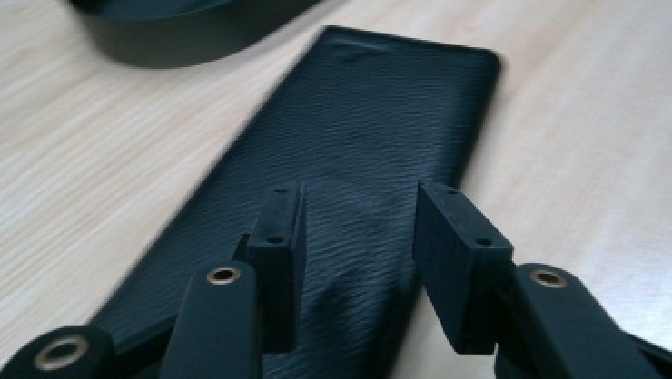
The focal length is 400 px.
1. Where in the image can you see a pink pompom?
There isn't a pink pompom in this view.
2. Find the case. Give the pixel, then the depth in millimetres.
column 384, row 109, 170 mm
